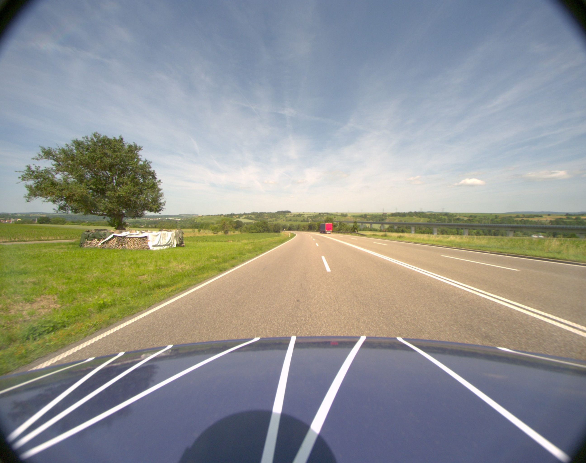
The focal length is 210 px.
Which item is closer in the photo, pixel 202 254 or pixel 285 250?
pixel 202 254

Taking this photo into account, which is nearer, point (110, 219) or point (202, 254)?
point (202, 254)

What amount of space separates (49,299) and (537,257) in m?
18.5

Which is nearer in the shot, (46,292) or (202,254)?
(46,292)

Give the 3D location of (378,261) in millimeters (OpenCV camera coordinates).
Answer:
(4271, 1375, 10389)

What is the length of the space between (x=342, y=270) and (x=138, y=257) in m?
13.4

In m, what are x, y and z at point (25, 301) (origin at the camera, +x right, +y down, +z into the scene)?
(-6.99, 1.75, 5.35)

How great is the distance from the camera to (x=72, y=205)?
21.0 meters

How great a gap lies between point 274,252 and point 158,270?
323 inches

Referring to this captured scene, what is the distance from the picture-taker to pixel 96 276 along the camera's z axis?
791 centimetres

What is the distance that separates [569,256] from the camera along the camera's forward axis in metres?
10.2

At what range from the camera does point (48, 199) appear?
2094 centimetres

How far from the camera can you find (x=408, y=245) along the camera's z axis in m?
19.5

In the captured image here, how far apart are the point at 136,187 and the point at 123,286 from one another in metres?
20.4

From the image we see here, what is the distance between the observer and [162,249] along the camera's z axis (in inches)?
708

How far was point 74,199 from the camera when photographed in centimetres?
1887

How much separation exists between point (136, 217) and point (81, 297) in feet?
73.2

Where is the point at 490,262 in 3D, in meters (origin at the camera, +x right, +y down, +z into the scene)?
(9.14, 1.34, 9.58)

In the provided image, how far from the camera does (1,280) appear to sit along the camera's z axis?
7.34 meters

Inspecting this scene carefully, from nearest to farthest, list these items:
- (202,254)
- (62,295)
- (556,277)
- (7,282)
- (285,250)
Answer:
(62,295) → (556,277) → (7,282) → (202,254) → (285,250)

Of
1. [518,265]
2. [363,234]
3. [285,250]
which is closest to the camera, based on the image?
[518,265]

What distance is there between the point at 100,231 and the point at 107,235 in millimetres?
2986

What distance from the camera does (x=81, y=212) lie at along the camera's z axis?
21426 mm
